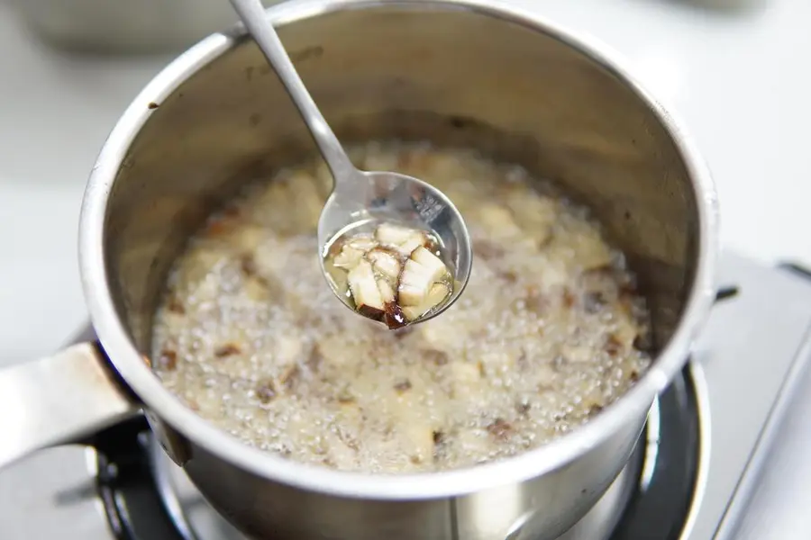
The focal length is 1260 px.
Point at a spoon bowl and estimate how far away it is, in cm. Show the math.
Location: (403, 212)
Edges: (331, 194), (471, 248)
Size in pixels = √((471 - 331)² + (248 - 194)²) = 150 px
Actual size ≈ 4.2 cm
Depth = focal length · actual size / size in pixels = 1260 · 4.2 / 150 = 35.3 cm
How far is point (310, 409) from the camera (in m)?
0.328
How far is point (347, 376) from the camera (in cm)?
33.5
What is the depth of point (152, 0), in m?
0.407
